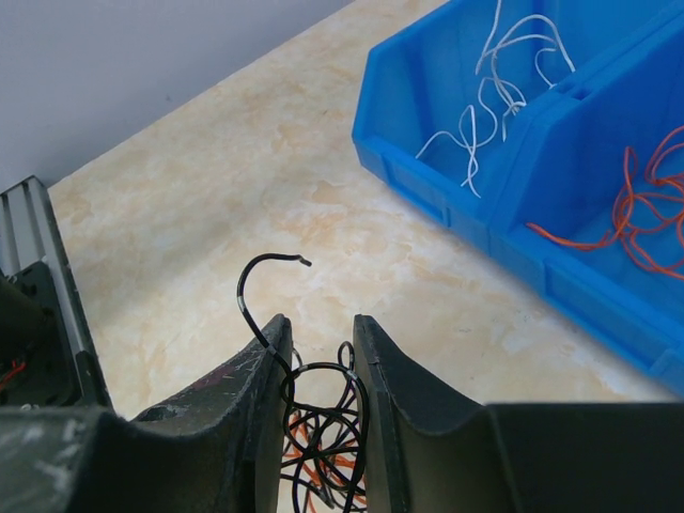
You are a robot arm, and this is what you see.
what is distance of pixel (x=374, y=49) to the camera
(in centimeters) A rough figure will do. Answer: 34 centimeters.
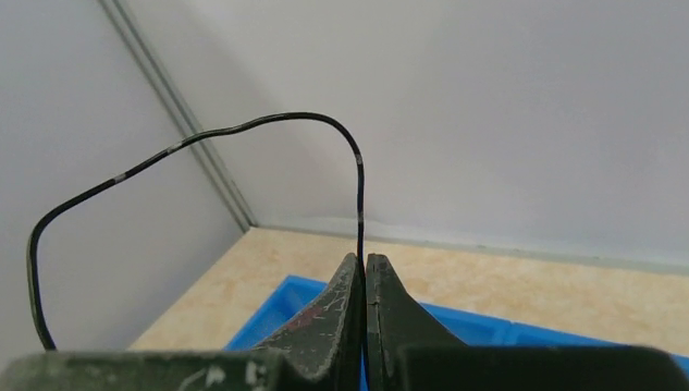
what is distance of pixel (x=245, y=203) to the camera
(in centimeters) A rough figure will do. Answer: 103 centimeters.
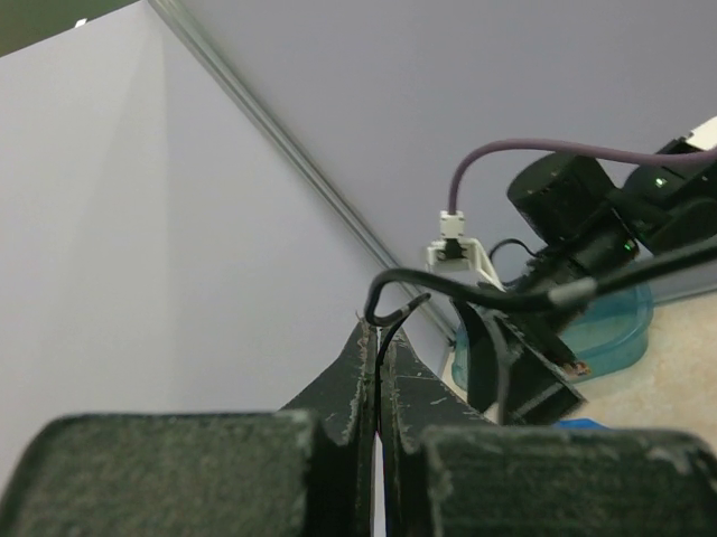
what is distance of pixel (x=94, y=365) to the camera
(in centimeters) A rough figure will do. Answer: 65 centimeters.
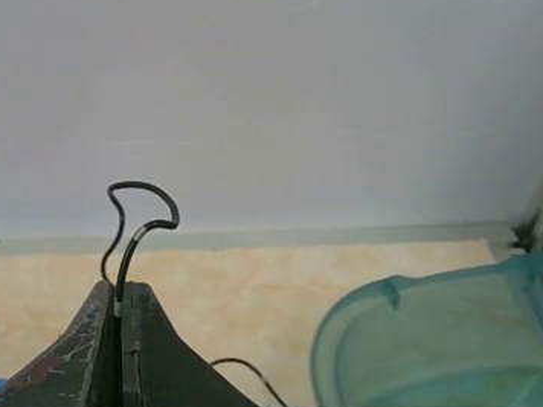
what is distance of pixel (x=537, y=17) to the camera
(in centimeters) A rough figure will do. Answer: 50 centimeters.
